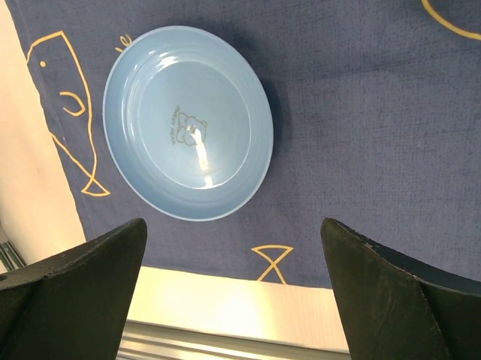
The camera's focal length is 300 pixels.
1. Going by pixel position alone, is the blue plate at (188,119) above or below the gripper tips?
above
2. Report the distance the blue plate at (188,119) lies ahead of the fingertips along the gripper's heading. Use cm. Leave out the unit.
17.8
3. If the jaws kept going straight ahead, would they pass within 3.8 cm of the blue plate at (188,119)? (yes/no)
no
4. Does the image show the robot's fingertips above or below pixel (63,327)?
above
